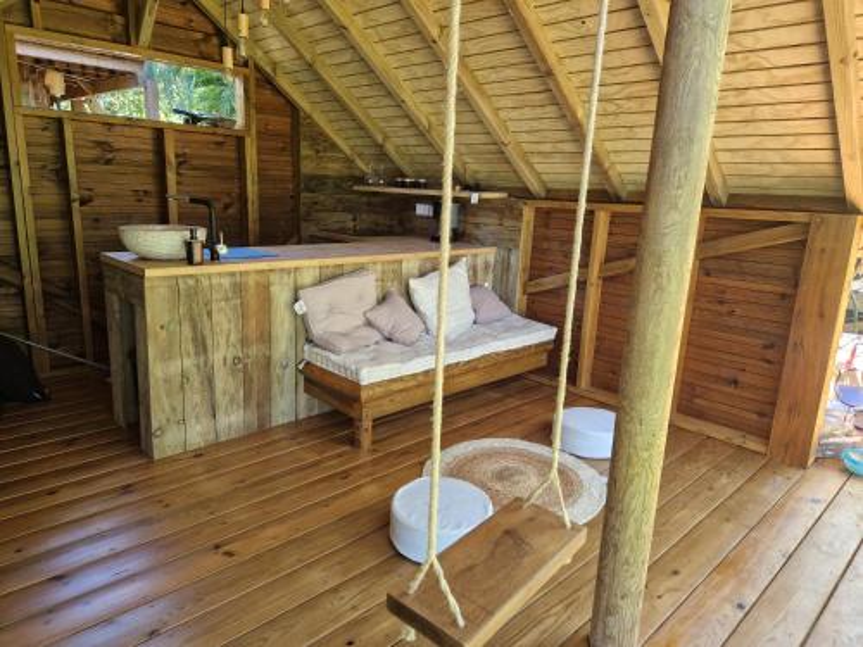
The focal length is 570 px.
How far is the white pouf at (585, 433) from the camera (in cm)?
316.2
